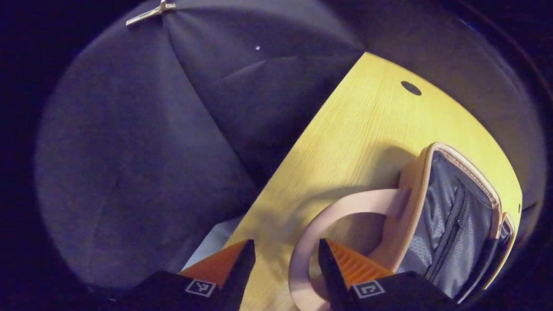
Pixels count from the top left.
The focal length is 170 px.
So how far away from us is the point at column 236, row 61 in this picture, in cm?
31.9
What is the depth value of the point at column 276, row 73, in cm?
37.6
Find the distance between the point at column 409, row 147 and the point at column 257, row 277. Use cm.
28.5
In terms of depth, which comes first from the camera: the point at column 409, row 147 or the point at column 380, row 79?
point at column 409, row 147
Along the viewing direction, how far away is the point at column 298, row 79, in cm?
38.7
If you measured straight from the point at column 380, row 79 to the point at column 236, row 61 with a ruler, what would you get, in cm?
31.2
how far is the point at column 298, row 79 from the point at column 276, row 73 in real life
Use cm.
5.8
